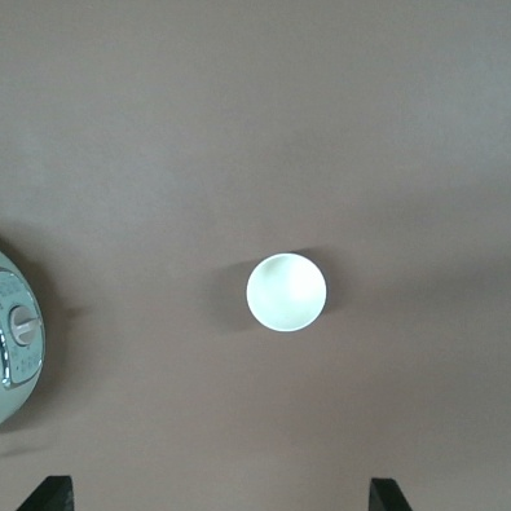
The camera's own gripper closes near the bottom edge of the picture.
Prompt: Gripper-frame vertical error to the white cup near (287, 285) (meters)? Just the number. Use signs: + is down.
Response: -0.062

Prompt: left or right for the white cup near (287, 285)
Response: right

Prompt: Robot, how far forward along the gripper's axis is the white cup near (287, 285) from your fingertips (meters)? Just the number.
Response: 0.368

